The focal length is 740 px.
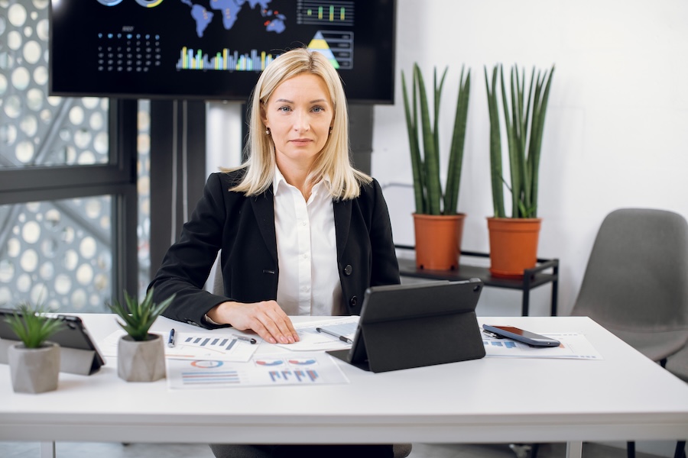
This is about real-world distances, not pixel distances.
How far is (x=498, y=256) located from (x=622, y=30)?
43.0 inches

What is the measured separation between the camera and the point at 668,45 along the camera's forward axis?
3053mm

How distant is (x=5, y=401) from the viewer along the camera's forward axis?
1.23 m

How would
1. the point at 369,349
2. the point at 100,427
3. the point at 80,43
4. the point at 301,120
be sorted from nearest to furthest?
the point at 100,427
the point at 369,349
the point at 301,120
the point at 80,43

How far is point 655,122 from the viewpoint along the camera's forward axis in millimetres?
3104

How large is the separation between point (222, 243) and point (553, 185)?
5.90 feet

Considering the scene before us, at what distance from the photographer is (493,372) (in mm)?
1463

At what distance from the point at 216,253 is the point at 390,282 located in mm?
519

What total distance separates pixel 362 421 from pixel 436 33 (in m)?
2.73

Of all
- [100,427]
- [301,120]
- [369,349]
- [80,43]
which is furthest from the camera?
[80,43]

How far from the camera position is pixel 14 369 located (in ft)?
4.15

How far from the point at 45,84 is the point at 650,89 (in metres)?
2.55

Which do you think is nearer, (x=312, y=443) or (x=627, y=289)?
(x=312, y=443)

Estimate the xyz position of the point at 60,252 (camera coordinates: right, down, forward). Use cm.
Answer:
(-127, 10, 331)

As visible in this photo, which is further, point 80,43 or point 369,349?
point 80,43

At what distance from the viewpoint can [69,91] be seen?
3.00 metres

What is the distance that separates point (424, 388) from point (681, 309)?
1897 mm

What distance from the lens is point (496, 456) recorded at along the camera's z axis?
2928mm

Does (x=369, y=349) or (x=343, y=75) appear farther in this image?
(x=343, y=75)

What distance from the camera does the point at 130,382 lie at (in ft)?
4.40

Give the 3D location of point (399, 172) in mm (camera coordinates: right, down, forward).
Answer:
(280, -283, 3746)

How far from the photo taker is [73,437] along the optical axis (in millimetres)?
1187

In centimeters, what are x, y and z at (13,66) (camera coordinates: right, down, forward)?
(-133, -65, 299)
